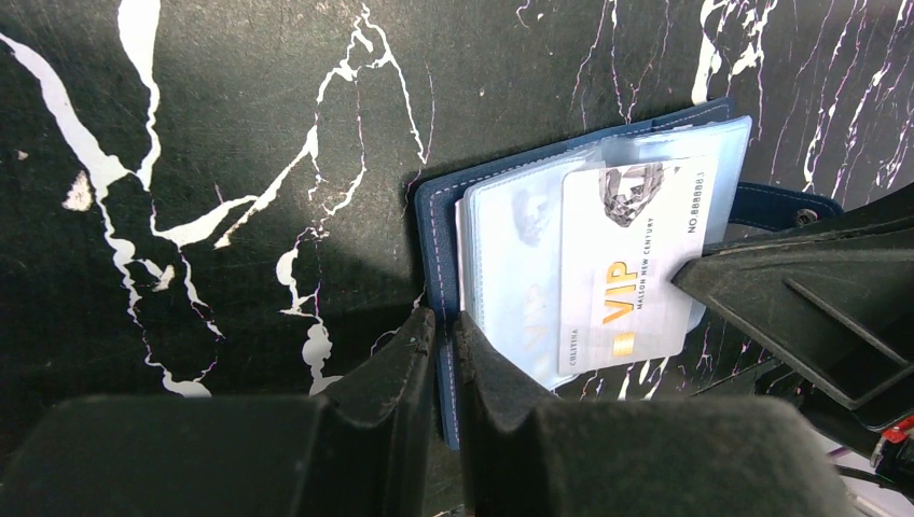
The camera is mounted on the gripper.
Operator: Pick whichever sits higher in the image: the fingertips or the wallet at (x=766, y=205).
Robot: the wallet at (x=766, y=205)
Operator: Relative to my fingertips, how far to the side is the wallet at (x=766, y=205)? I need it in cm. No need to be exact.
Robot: right: 15
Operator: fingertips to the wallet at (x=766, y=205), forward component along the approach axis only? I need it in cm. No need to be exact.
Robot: 8
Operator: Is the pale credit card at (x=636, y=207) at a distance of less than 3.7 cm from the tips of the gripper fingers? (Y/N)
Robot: N
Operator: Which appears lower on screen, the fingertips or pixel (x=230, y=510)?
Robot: pixel (x=230, y=510)
